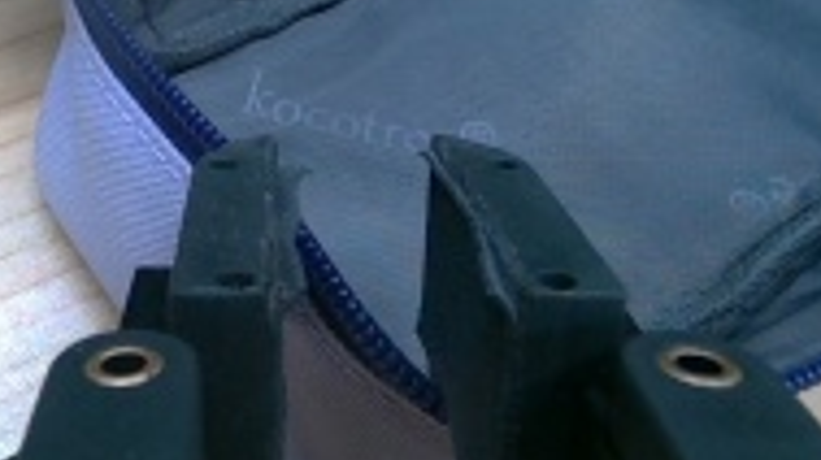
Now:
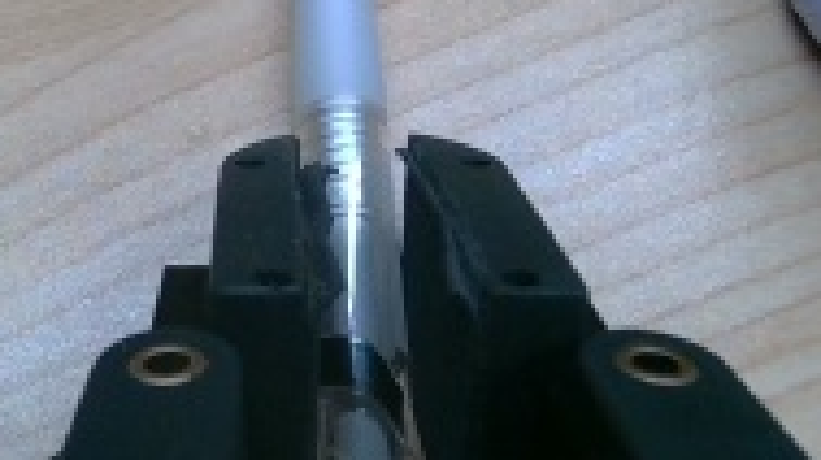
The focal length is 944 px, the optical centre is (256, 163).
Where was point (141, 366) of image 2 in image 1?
on the gripper
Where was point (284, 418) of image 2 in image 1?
on the gripper
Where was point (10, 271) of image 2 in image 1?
out of view
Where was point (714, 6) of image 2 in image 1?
out of view
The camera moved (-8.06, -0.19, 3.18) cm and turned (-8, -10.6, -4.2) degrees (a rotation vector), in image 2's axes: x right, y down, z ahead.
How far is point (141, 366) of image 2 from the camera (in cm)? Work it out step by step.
Match in image 1: it moves with the camera, so can't triangulate
Estimated depth: about 6.9 cm
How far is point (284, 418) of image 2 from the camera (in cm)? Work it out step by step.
Match in image 1: it moves with the camera, so can't triangulate
Estimated depth: about 7.5 cm
